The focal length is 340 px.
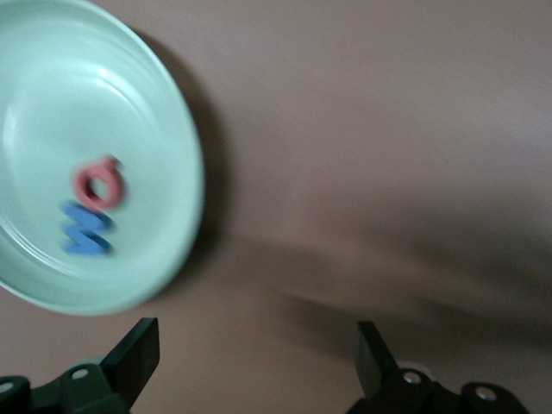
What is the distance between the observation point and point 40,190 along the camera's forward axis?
238 millimetres

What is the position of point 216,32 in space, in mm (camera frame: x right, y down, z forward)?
(-37, -106, 198)

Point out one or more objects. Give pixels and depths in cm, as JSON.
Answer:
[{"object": "mint plate", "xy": [163, 113], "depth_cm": 20.7}]

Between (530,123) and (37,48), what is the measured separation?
0.299 meters

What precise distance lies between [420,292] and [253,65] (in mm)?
176

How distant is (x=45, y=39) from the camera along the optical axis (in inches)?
8.18

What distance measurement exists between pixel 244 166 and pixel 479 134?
0.138 m

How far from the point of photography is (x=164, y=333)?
25.3 centimetres

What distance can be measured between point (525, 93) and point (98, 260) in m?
0.289

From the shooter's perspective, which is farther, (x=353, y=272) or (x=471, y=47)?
(x=353, y=272)

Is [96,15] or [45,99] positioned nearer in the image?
[96,15]

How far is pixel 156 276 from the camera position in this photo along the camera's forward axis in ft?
0.705

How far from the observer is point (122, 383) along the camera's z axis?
0.380 feet

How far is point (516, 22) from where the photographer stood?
6.81 inches

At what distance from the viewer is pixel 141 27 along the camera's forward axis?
20.4cm

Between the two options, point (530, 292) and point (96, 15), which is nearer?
point (96, 15)

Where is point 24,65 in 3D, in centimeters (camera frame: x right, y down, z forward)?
(-16.6, -9.5, 21.7)

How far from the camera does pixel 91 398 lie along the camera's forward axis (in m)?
0.090
